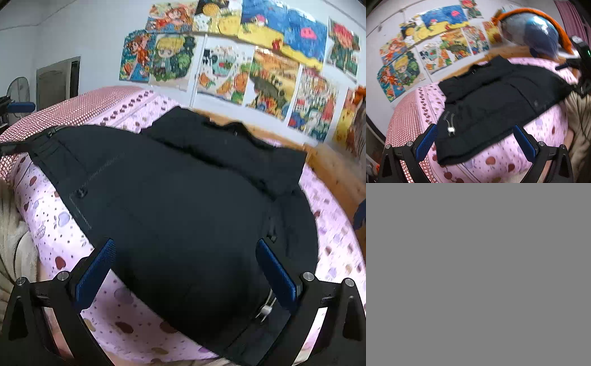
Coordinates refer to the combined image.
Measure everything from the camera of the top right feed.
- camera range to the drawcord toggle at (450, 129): 157mm.
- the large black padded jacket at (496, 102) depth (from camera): 185mm.
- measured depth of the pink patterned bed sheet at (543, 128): 146mm.
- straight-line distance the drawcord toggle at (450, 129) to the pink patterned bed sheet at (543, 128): 192mm.
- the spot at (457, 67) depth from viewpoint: 952mm.
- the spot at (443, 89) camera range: 490mm.
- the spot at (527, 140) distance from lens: 71mm.
